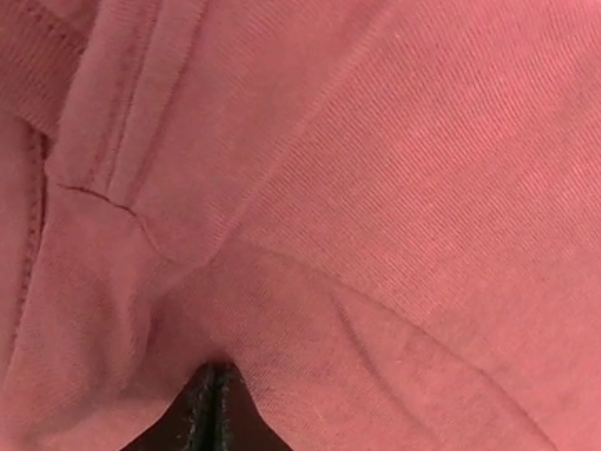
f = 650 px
camera to the surface at (291, 256) longer than camera to the surface at (126, 22)?
yes
How far is the surface at (364, 82) from where the picture was taken?
4.9 inches
Say the depth of the surface at (409, 443).
6.4 inches
Calculate the distance from the surface at (558, 116) to the surface at (264, 431).
3.2 inches
How far is the surface at (264, 431) from me, looking through this camera?
4.0 inches
Please compare the surface at (156, 448) and the surface at (558, 116) and say which is nearer to the camera.
the surface at (156, 448)
